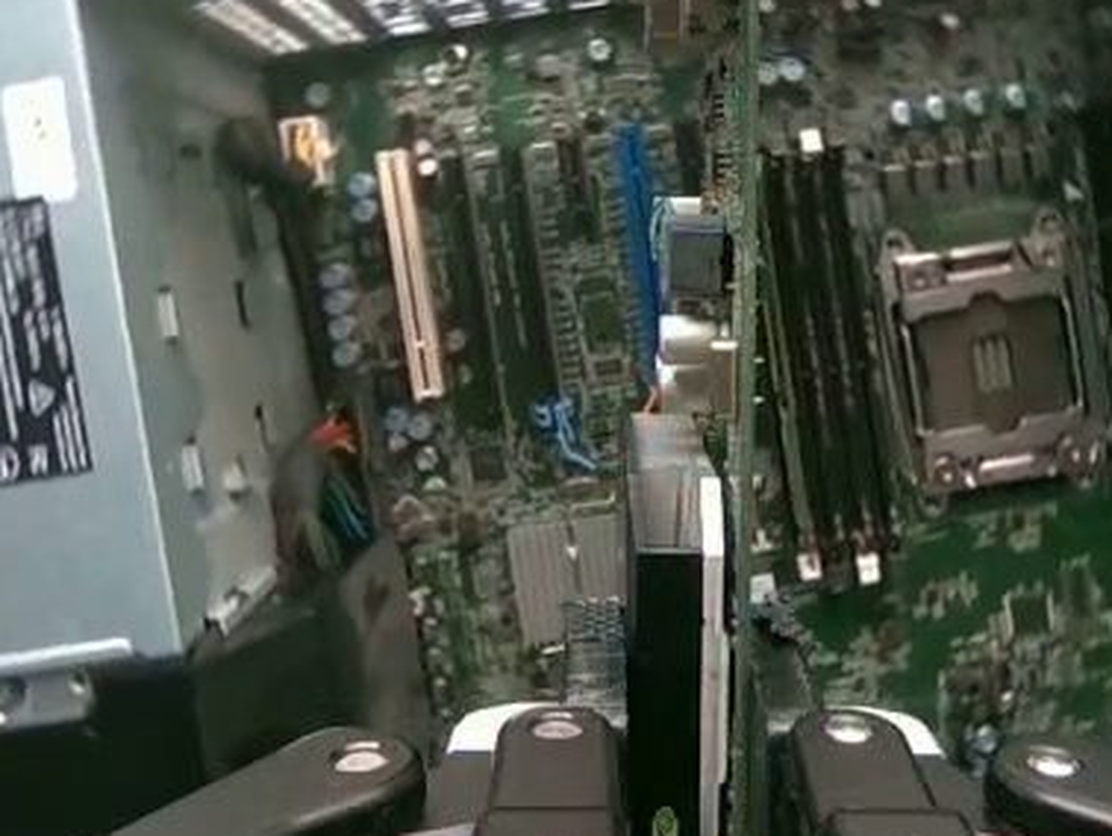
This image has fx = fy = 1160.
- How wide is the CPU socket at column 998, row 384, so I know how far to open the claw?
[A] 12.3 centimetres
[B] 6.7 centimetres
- B
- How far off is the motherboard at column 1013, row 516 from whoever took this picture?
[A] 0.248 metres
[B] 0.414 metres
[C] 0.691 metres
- B
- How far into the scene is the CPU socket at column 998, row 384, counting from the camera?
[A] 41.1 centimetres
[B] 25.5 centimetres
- A
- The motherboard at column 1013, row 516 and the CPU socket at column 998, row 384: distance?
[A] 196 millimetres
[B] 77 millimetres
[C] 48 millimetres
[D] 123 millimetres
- C
